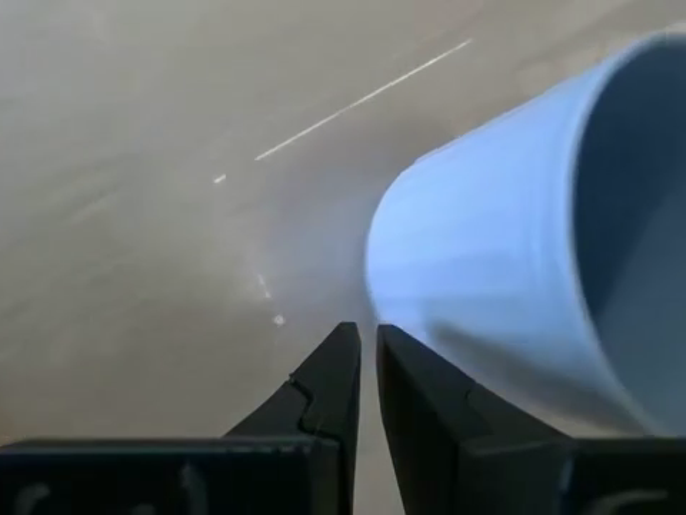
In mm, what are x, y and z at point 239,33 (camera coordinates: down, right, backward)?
(-88, -41, -181)

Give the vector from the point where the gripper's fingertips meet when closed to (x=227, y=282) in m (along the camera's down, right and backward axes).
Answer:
(-0.011, -0.049, -0.060)

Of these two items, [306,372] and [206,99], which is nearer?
[306,372]

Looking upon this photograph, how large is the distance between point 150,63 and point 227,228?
66 millimetres

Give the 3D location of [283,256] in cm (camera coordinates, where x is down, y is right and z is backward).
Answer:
(0.0, -2.3, -17.8)

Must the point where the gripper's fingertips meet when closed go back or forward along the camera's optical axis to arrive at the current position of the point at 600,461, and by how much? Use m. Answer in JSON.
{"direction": "back", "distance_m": 0.074}

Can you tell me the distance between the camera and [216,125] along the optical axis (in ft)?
0.570

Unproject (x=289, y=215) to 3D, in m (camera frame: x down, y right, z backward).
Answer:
(-0.016, -0.021, -0.180)

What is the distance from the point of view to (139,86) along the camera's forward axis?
16.4 cm

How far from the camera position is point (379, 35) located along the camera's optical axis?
202 mm

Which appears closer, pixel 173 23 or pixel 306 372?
pixel 306 372

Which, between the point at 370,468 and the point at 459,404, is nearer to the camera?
the point at 459,404

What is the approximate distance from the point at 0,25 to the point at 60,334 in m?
0.102

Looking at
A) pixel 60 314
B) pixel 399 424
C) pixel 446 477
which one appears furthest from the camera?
pixel 60 314

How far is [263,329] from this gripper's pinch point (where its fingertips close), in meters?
0.072

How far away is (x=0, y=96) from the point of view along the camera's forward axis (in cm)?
14.3

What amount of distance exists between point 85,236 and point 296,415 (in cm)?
12.2

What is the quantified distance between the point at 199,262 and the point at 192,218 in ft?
0.054

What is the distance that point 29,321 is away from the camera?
14.0 centimetres

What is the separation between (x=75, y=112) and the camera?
154mm

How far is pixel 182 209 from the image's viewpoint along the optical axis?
16.6cm

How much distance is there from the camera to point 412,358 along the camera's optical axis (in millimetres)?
85

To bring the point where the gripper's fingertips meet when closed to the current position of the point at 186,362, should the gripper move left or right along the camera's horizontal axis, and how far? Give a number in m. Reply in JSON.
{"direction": "left", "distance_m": 0.061}

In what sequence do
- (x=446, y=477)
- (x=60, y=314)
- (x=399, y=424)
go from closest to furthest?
(x=446, y=477)
(x=399, y=424)
(x=60, y=314)

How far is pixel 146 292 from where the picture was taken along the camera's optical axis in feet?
0.517

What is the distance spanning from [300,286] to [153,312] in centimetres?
5.4

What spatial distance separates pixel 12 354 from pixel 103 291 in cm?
3.2
